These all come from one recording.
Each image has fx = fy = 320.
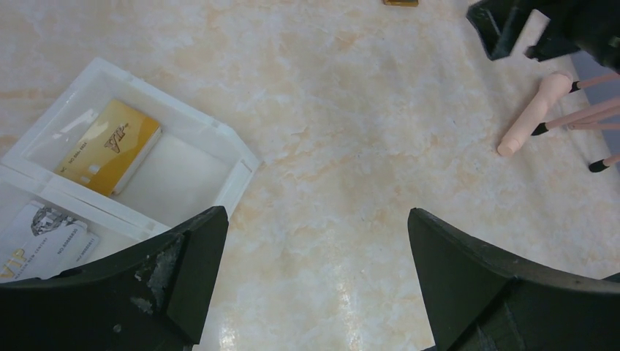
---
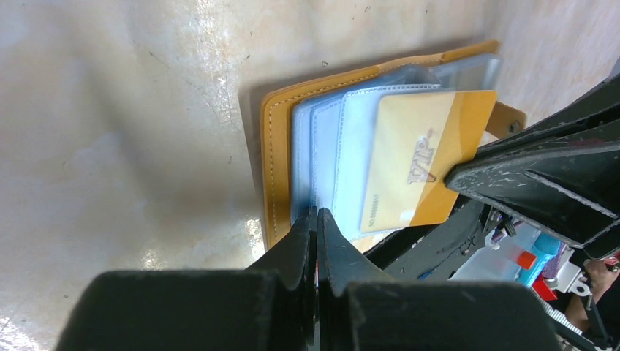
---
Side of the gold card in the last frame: right.
